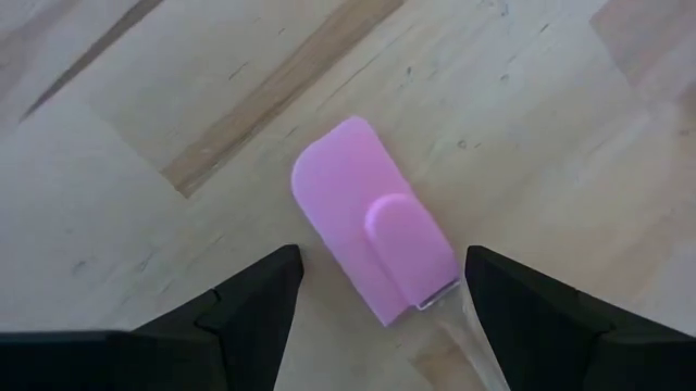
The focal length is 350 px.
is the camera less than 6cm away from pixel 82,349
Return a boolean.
true

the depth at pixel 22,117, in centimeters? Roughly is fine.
Its depth is about 8cm.

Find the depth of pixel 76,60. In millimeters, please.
The depth is 83mm.

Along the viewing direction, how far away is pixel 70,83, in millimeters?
Approximately 84mm.

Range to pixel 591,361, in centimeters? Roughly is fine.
Estimated at 6cm.

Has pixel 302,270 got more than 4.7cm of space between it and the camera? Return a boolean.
true

